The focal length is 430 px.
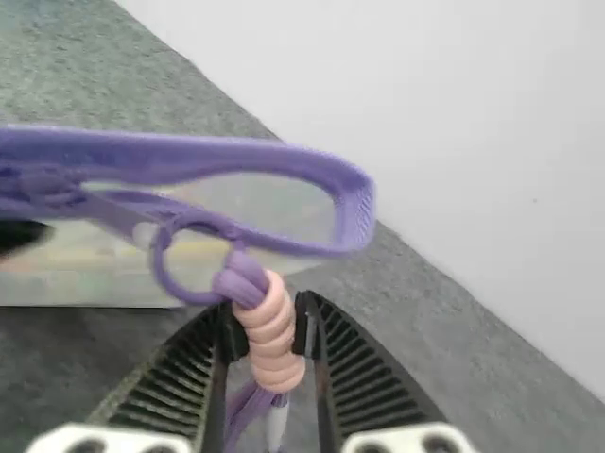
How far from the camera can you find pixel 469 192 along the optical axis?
450 millimetres

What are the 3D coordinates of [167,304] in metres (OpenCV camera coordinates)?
(-0.097, 0.052, 0.288)

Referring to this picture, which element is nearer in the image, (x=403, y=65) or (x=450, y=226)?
(x=403, y=65)

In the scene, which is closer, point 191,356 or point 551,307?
point 191,356

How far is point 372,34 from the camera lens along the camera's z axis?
40.5 centimetres

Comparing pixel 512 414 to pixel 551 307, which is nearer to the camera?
pixel 512 414

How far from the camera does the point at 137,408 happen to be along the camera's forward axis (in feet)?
0.26

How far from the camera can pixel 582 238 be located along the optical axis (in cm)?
42.7

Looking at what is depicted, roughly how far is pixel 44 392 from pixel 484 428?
32.8cm

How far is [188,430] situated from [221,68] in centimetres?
45.7

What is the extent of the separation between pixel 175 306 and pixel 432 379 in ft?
0.73

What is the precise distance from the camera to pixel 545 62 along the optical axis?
36.5 cm

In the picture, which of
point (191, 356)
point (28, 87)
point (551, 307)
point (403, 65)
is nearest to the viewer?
point (191, 356)

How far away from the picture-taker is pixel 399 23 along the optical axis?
39.2cm

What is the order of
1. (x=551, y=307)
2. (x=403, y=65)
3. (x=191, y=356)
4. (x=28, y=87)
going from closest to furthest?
(x=191, y=356) < (x=28, y=87) < (x=403, y=65) < (x=551, y=307)

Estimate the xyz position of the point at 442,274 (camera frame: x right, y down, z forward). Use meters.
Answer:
(0.142, 0.051, 0.462)

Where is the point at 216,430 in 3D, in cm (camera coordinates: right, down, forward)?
(-1.9, 4.0, 8.5)

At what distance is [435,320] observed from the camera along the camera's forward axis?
412mm

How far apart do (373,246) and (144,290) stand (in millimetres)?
231

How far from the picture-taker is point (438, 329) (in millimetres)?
405

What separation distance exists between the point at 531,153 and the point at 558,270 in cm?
13.5

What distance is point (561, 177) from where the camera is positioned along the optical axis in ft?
1.34

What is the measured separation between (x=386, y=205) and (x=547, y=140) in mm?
171
